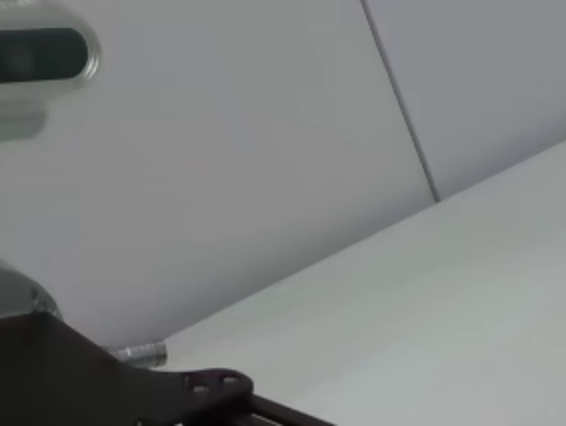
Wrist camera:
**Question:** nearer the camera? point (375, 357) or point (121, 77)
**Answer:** point (375, 357)

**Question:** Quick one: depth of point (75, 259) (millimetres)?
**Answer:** 816 mm

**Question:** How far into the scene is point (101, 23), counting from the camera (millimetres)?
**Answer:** 788 mm

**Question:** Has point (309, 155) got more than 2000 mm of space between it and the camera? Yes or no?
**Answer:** no

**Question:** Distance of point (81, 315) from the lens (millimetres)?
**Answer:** 826 mm

